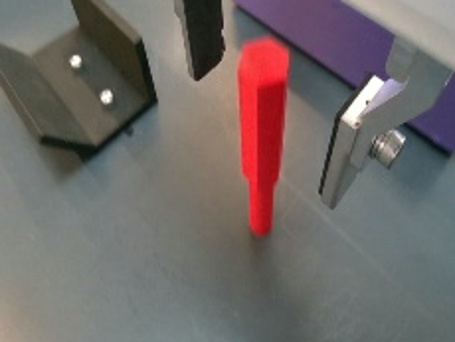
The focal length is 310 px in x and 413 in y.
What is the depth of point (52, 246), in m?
0.20
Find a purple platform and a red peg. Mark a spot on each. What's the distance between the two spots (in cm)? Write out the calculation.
Purple platform: at (343, 40), depth ≈ 24.2 cm
Red peg: at (262, 74), depth ≈ 12.1 cm
Difference across the image ≈ 8.7 cm
Depth difference = 24.2 - 12.1 = 12.1 cm
Distance = sqrt(difference across the image^2 + depth difference^2) = sqrt(8.7^2 + 12.1^2) = 14.9 cm
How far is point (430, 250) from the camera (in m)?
0.20
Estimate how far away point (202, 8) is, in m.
0.15
